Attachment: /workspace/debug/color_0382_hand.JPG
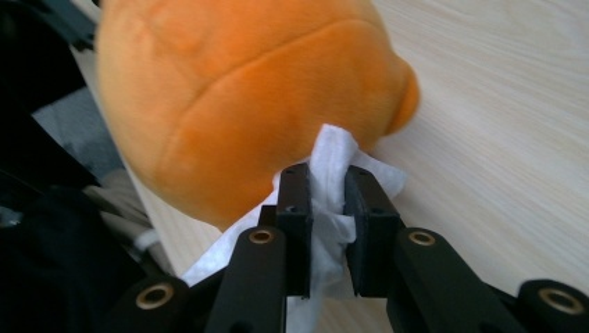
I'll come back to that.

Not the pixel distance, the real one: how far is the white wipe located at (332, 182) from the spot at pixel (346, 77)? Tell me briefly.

Looks like 0.043 m.

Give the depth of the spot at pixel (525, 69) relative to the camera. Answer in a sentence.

I'd estimate 0.157 m.

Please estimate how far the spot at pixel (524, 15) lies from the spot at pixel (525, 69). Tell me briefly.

About 0.042 m.

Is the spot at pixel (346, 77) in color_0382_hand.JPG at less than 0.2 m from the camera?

Yes

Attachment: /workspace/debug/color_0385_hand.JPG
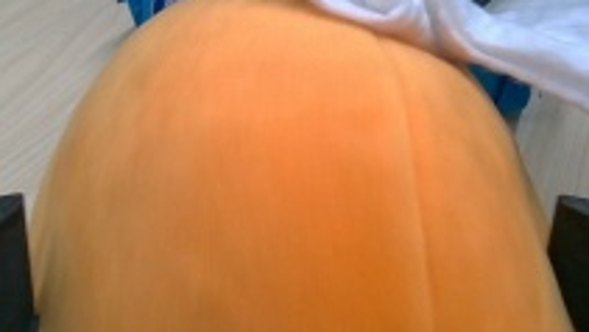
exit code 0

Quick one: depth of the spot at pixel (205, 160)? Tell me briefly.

Roughly 0.070 m from the viewpoint.

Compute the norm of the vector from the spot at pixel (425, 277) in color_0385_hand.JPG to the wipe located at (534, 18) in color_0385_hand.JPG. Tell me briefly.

About 0.063 m.

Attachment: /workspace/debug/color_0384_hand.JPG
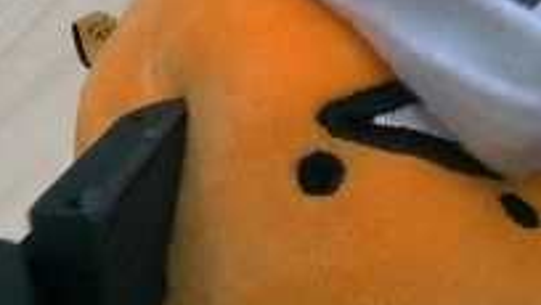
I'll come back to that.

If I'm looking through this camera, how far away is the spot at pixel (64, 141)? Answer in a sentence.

That's 0.205 m.

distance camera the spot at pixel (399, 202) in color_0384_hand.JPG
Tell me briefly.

0.089 m, roughly.

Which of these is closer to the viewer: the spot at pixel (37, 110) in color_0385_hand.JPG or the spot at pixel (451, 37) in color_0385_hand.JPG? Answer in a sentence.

The spot at pixel (451, 37) in color_0385_hand.JPG is in front.

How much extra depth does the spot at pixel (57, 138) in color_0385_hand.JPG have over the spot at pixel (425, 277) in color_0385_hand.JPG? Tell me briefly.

Looks like 0.211 m.

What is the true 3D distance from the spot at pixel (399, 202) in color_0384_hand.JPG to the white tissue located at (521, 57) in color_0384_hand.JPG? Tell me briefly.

Approximately 0.029 m.

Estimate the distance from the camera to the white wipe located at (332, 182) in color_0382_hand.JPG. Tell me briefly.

Maybe 0.095 m.

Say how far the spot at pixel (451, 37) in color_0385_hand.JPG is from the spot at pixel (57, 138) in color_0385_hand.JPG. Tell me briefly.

Roughly 0.222 m in a straight line.

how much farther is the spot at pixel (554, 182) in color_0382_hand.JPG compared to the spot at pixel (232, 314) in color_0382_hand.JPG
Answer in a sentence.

I'd say 0.082 m.

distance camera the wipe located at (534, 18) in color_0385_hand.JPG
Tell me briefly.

Approximately 0.108 m.

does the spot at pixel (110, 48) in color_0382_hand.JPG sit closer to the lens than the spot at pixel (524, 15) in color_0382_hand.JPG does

Yes

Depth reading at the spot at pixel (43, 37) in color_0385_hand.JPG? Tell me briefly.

0.353 m, roughly.

